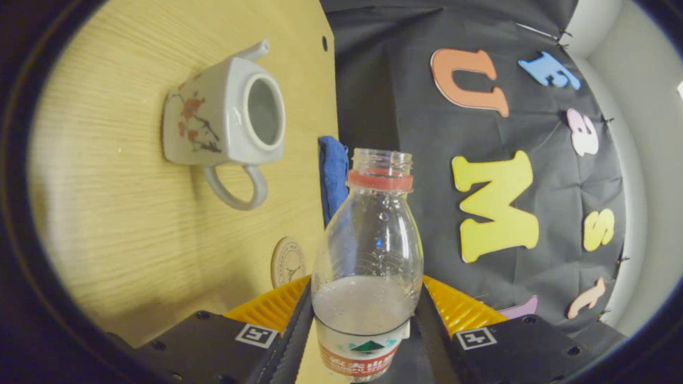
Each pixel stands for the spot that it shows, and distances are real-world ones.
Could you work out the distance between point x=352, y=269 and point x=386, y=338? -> A straight line from point x=352, y=269 to point x=386, y=338 would be 6 centimetres long.
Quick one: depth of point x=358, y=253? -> Relative to the camera, point x=358, y=253 sits at a depth of 11 centimetres.
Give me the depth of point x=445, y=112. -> The camera is separated from point x=445, y=112 by 64 centimetres.
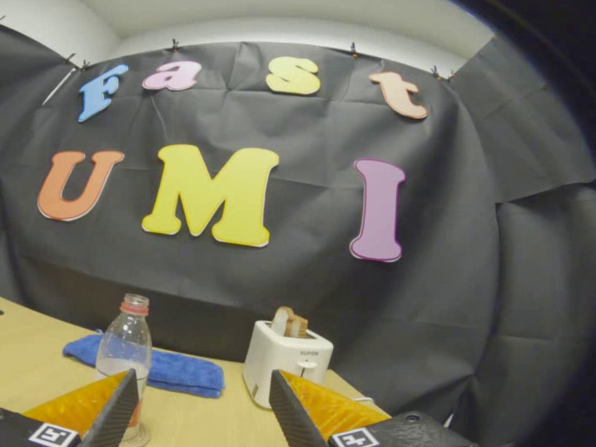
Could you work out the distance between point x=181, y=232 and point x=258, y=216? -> A straight line from point x=181, y=232 to point x=258, y=216 would be 21 centimetres long.
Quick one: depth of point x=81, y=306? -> Relative to the camera, point x=81, y=306 sits at a depth of 56 centimetres.
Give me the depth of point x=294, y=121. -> The camera is separated from point x=294, y=121 by 78 centimetres.
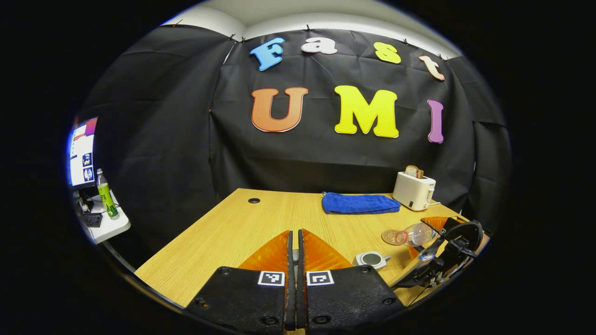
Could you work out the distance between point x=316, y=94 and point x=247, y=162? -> A straight line from point x=316, y=94 to point x=247, y=162 would be 55 centimetres long.
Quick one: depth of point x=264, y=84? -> Relative to the camera, point x=264, y=84 sits at a depth of 70 centimetres.
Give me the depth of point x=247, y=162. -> The camera is separated from point x=247, y=162 by 76 centimetres.
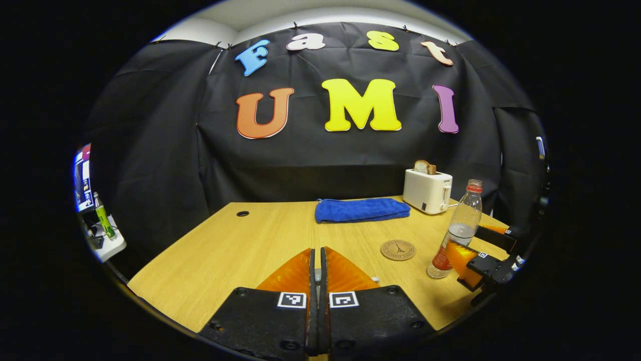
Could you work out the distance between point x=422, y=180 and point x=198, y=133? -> A straight line from point x=422, y=180 to point x=198, y=133 would be 109 centimetres long.
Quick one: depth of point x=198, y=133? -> Relative to the camera, point x=198, y=133 sits at a depth of 66 centimetres.
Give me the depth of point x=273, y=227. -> The camera is separated from point x=273, y=227 by 49 centimetres.
